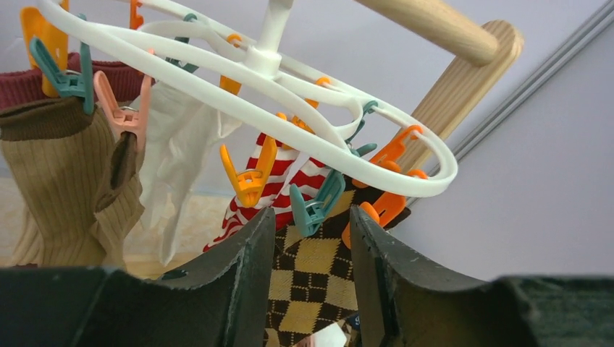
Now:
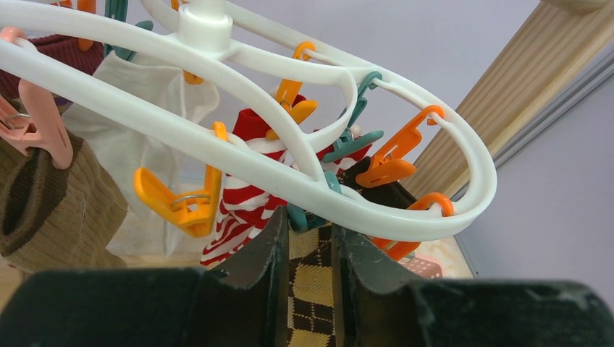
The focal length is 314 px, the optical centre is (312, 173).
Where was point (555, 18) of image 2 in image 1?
[465, 66]
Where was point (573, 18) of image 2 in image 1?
[473, 69]
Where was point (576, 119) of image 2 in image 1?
[488, 146]
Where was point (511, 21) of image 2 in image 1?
[439, 66]
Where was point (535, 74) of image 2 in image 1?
[454, 101]
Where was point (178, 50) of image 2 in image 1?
[236, 64]
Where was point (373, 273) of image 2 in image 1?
on the gripper
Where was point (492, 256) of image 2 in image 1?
hidden
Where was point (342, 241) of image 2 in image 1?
on the gripper
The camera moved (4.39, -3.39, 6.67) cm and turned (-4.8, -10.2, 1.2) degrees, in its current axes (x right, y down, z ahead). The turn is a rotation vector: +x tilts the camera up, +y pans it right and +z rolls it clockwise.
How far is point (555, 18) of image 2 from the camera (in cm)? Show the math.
Same point in image 1: (465, 66)
Lens distortion: small
Without the rotation = (465, 66) rotated by (4.8, 10.2, -1.2) degrees = (546, 17)
Shift in x = 546 - 555 = -9 px, too small to triangulate
Depth by eye ≈ 19.1 cm
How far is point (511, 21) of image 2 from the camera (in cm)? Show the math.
Same point in image 1: (439, 66)
Lens distortion: small
Without the rotation = (439, 66) rotated by (4.8, 10.2, -1.2) degrees = (513, 20)
Shift in x = 513 - 511 = 2 px, too small to triangulate
Depth by eye ≈ 52.1 cm
